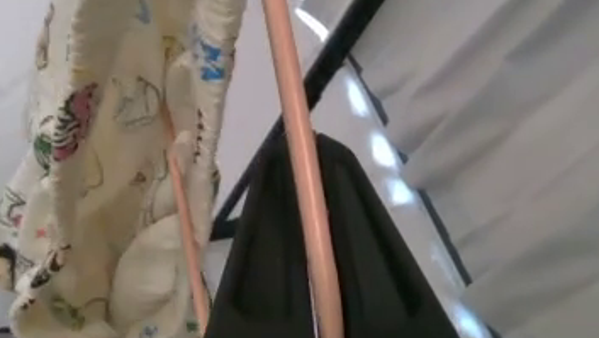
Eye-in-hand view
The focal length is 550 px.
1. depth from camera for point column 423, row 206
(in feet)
5.5 ft, roughly.
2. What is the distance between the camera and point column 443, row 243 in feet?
Roughly 5.3 ft.
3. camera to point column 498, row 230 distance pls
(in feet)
I'd say 4.9 ft.
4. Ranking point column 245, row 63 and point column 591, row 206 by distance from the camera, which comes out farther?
Point column 245, row 63 is further away.
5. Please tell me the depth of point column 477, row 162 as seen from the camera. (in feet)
Around 5.1 ft.
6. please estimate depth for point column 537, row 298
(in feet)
Point column 537, row 298 sits about 4.6 ft away.
